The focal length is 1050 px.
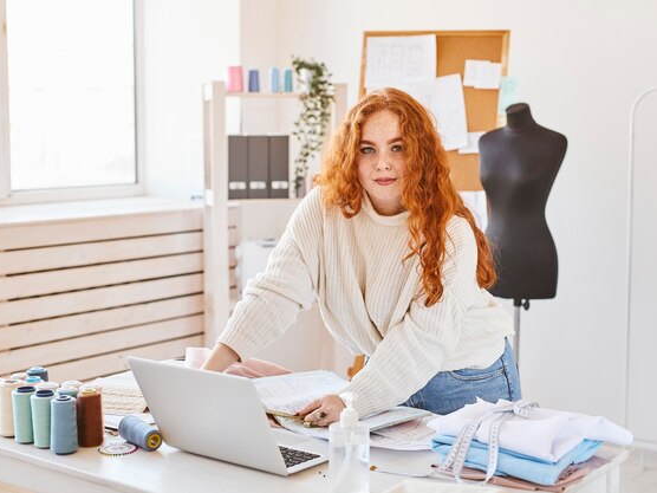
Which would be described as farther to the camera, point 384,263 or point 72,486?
point 384,263

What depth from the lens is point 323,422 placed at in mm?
2202

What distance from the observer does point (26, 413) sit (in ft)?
7.01

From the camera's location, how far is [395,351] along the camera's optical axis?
7.52 ft

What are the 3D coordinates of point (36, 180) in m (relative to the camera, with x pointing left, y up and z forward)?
(1.37, 0.31, 4.93)

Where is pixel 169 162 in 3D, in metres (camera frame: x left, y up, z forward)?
(0.80, 0.42, 5.29)

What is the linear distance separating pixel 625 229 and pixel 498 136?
84 cm

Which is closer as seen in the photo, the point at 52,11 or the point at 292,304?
the point at 292,304

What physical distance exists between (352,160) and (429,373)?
0.53 m

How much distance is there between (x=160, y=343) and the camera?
463cm

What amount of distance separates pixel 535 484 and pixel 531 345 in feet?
9.48

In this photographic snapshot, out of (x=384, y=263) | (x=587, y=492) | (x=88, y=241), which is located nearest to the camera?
(x=587, y=492)

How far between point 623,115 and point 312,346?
1712 mm

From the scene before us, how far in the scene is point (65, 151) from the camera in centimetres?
508

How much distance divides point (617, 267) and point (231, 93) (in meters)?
1.80

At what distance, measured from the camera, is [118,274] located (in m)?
4.42

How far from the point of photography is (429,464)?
202 centimetres

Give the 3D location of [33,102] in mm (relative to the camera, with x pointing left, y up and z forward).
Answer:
(1366, 668, 4886)

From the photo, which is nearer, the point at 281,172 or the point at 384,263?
the point at 384,263

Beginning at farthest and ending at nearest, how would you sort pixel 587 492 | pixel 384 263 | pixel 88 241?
pixel 88 241
pixel 384 263
pixel 587 492

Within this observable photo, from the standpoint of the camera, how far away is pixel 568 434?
1.92 metres

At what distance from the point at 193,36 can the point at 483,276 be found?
302 centimetres

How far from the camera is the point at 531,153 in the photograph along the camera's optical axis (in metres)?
3.89
